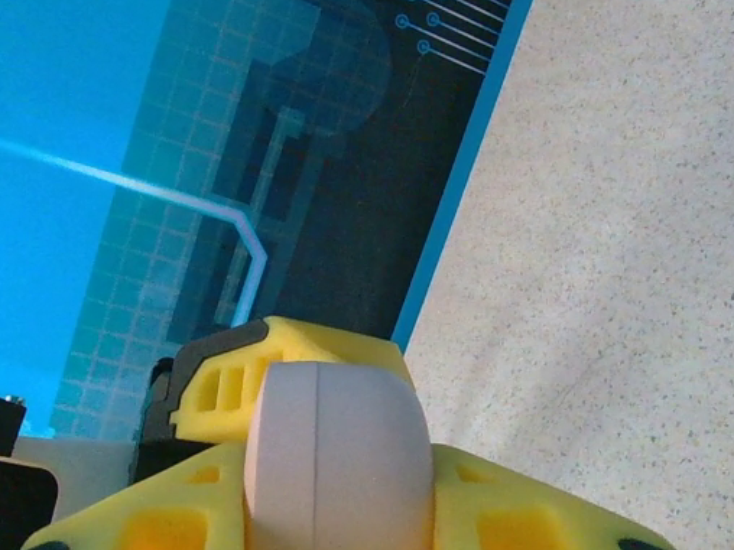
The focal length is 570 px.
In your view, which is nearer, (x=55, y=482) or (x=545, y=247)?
(x=55, y=482)

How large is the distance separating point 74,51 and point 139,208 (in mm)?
195

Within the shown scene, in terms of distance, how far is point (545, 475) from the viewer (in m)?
0.460

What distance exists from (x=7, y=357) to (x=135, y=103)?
35.2 cm

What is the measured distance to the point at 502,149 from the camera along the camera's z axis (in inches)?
26.39

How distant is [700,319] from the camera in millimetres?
378

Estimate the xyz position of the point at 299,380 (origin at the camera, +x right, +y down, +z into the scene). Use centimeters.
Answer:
(-1.0, 1.6, 8.4)

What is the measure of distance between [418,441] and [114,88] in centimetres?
69.1

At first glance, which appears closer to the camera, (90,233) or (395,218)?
(90,233)

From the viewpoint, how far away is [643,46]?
49.9 cm

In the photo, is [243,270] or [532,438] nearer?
[532,438]

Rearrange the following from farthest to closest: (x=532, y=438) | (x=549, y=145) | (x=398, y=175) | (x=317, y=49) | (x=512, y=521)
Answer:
(x=398, y=175), (x=317, y=49), (x=549, y=145), (x=532, y=438), (x=512, y=521)

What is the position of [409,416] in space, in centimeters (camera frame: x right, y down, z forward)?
(0.6, 2.1, 8.4)

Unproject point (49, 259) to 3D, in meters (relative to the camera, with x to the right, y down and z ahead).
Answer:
(-0.388, -0.020, 0.666)

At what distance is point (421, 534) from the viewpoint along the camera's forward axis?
64 mm

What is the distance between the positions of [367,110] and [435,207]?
0.165 meters

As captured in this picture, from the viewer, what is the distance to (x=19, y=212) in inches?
25.41

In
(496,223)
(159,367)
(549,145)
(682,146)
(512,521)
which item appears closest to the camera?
(512,521)

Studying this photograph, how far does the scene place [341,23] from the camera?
2.343 feet

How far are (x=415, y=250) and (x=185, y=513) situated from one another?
74.7cm

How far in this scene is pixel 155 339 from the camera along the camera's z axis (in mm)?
724

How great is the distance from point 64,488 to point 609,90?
53.4 centimetres

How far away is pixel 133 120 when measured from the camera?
664 mm
